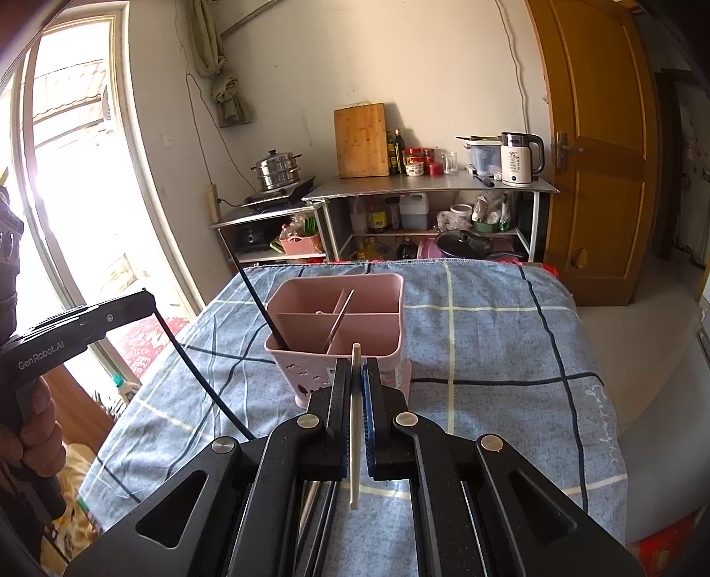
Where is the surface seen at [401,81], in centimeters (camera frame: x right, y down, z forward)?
(27.1, -121.4, 115.5)

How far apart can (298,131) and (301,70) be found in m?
0.426

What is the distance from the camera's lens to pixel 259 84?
4.281 feet

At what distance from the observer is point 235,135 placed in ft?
4.932

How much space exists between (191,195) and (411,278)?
1393mm

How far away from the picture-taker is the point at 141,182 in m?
1.019

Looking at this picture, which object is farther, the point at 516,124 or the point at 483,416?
the point at 516,124

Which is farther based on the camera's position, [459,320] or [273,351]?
[459,320]

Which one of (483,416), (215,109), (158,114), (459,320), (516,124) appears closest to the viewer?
(483,416)

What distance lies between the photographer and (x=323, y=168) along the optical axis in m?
1.585

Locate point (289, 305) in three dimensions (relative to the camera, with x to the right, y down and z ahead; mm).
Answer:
(-77, 9, 329)

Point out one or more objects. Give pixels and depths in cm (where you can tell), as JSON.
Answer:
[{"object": "white chopstick", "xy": [354, 444]}, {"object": "pink divided caddy", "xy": [337, 324], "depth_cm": 27.4}]

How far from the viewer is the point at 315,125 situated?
1435mm

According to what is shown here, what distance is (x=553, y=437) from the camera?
0.216 meters

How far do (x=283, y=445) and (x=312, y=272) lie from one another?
1.890 ft

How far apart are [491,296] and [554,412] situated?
0.249 meters

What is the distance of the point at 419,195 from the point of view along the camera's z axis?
140.2 cm

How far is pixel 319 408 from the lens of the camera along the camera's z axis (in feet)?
0.289
